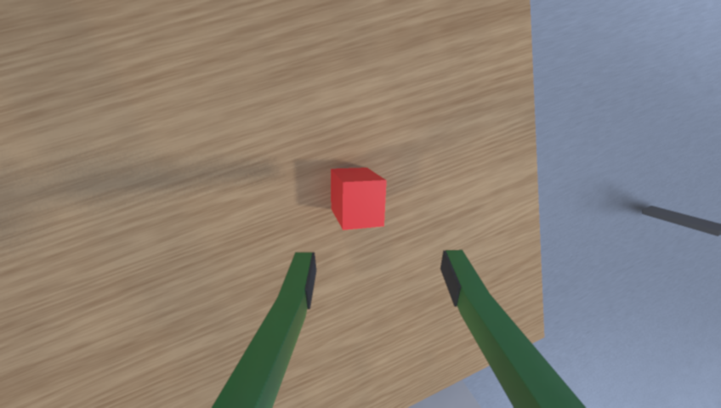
What's the as-the-crow-flies distance from the block at column 358, row 197 to point column 318, row 34?
Answer: 4.8 inches
Distance of point column 573, row 280 relative to point column 325, row 274?
Answer: 78.3 inches
Is point column 577, row 265 in front of the block at column 358, row 197, as seen from the camera?
Answer: No
